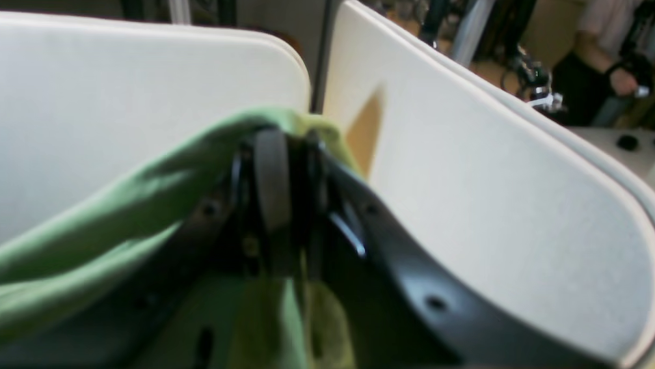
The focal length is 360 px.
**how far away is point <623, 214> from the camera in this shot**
Roughly 9.1 inches

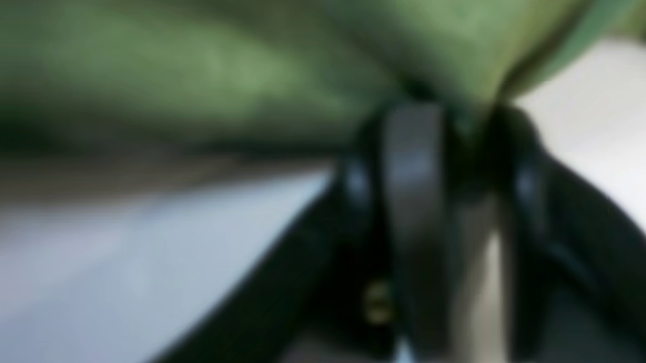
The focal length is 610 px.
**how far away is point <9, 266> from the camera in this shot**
Roughly 4.9 inches

